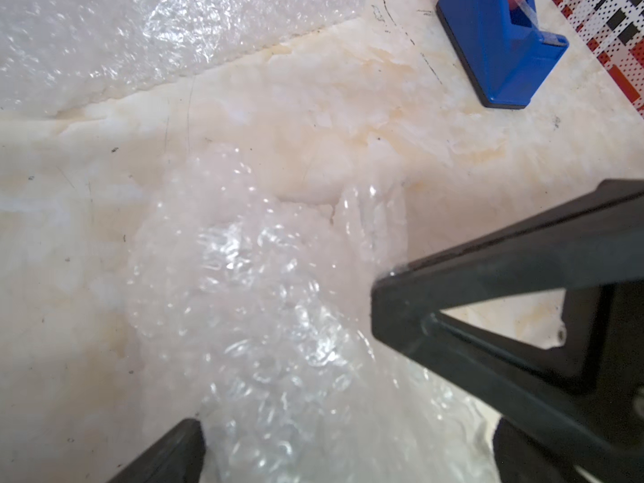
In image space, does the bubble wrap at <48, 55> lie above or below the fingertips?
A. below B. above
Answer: B
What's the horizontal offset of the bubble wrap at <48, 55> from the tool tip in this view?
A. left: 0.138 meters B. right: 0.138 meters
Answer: A
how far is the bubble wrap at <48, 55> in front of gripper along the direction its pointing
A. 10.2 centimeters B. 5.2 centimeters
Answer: A
